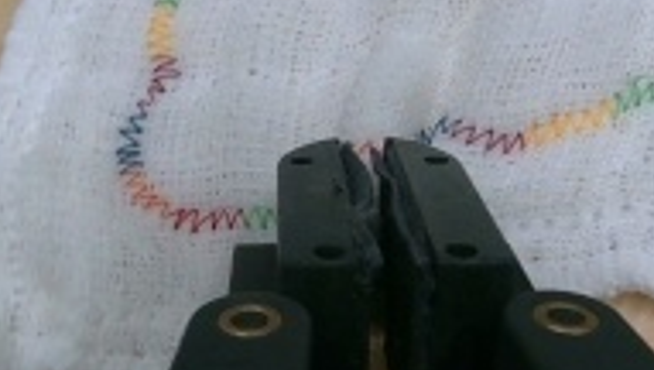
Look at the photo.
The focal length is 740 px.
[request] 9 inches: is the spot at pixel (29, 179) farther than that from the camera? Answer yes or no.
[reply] no
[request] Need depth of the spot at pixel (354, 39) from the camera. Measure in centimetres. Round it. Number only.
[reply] 12
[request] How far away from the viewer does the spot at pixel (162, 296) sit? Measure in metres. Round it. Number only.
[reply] 0.10
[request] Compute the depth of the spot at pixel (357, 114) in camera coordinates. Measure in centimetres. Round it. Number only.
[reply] 11
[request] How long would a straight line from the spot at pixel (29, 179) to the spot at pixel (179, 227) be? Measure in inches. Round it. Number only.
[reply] 1
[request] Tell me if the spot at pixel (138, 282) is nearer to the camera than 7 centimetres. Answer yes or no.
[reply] no
